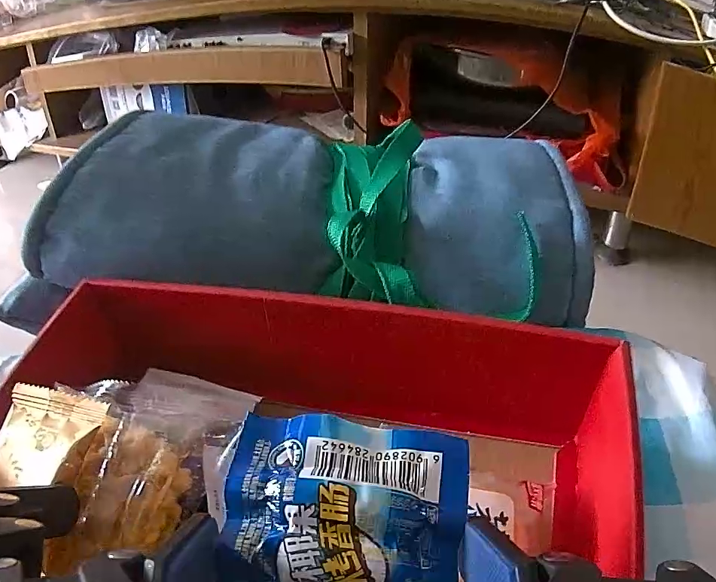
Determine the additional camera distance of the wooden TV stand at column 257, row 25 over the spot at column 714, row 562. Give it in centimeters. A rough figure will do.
Approximately 59 cm

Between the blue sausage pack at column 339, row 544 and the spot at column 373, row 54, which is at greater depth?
The spot at column 373, row 54

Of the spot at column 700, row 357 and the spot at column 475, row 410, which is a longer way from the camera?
The spot at column 700, row 357

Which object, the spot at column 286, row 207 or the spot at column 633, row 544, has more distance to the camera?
The spot at column 286, row 207

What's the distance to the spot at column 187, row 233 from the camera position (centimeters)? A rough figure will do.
Approximately 31 cm

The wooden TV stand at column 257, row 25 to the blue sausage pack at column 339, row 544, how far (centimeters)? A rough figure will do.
Approximately 84 cm

